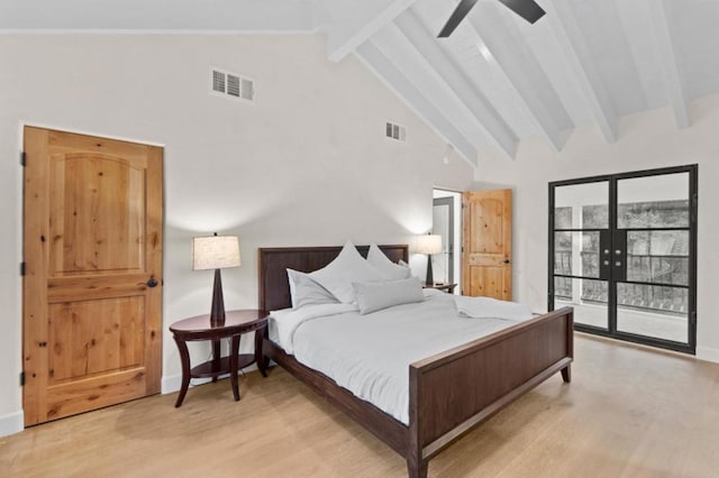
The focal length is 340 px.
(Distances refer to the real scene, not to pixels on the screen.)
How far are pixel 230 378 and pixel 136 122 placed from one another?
228 centimetres

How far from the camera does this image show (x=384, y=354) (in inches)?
81.9

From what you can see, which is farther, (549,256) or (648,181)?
(549,256)

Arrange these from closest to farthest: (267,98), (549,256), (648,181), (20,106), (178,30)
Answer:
(20,106) < (178,30) < (267,98) < (648,181) < (549,256)

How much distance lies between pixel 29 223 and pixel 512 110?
5392mm

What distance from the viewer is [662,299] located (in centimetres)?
412

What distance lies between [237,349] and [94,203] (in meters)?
1.58

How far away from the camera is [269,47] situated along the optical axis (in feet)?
11.6

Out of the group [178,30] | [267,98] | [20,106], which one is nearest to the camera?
[20,106]

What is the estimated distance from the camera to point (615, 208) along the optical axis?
14.4 ft

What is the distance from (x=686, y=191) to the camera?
153 inches

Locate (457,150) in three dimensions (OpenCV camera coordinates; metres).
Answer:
(1.63, -1.46, 5.57)

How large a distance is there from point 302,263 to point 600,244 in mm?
3979

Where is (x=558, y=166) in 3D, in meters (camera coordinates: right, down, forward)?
(2.91, -1.06, 4.91)

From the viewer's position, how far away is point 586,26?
333 cm

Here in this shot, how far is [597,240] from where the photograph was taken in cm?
461

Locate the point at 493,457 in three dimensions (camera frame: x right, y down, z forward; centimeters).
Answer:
(81, 132, 203)

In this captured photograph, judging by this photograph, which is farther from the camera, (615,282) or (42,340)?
(615,282)

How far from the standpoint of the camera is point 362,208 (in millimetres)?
4344

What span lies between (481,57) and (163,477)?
4758 millimetres

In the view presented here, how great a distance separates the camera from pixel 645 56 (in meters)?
3.51

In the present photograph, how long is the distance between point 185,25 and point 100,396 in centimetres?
316

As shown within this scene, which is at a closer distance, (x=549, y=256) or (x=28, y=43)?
(x=28, y=43)
